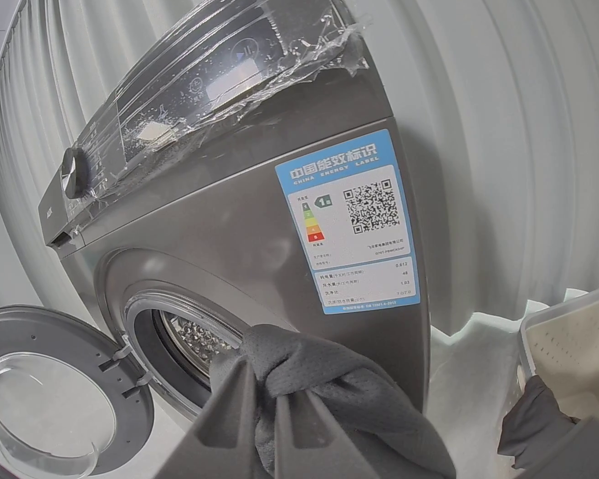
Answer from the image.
Can you tell how far pixel (115, 135) is from the camera? -> 0.161 m
Please report the distance between the lens and pixel (127, 388). -> 0.347 m
Between pixel (227, 313) and pixel (194, 137), which is further from where the shot was taken? -> pixel (227, 313)
Quick one: depth of pixel (92, 286)? -> 0.308 m
depth check: pixel (219, 241) vs pixel (401, 255), which is farther -> pixel (219, 241)
Estimate the real-world distance between pixel (219, 241) and pixel (115, 135). -> 0.140 m
